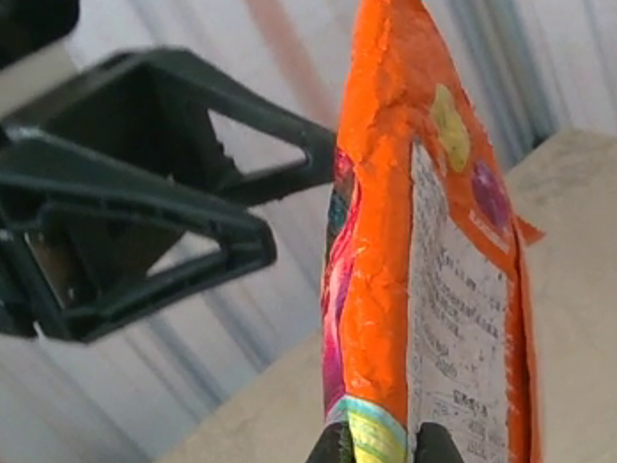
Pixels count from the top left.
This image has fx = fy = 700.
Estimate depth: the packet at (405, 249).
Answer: About 9.2 cm
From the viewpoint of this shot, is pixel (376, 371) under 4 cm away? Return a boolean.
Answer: False
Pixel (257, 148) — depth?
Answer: About 81.3 cm
